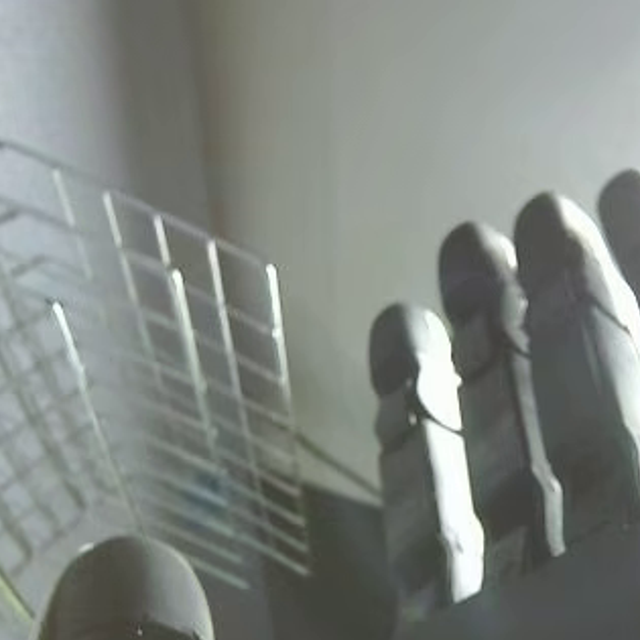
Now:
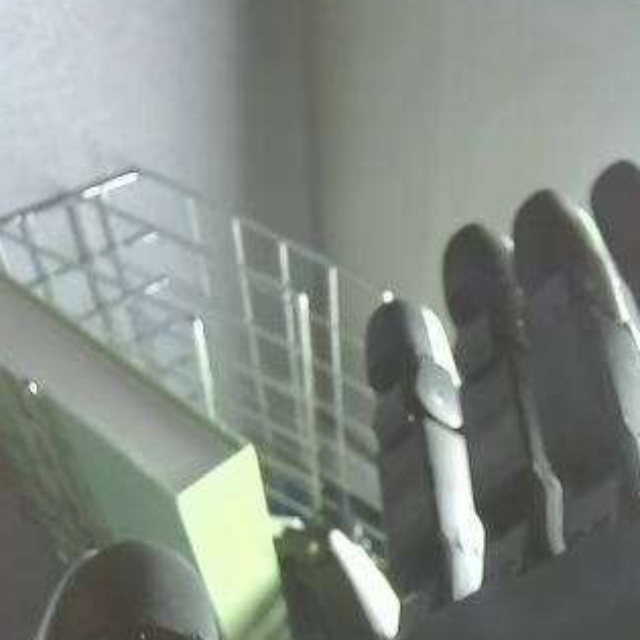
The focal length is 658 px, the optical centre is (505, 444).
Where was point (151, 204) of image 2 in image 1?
[17, 180]
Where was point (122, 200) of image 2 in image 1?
out of view
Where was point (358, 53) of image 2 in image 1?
[241, 11]
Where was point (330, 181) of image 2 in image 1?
[224, 150]
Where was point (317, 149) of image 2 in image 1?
[208, 116]
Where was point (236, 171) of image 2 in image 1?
[115, 141]
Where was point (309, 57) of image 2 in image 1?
[189, 17]
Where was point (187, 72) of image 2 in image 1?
[47, 34]
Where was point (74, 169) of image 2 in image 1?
out of view
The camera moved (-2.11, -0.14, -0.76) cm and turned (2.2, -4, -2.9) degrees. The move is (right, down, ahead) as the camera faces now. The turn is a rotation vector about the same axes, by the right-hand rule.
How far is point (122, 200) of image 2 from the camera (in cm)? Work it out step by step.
Match in image 1: out of view, so can't triangulate
Depth by eye ~ 31.7 cm
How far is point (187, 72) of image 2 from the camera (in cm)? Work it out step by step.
Match in image 1: (47, 34)
Lens distortion: too large to triangulate
Depth by eye ~ 31.8 cm
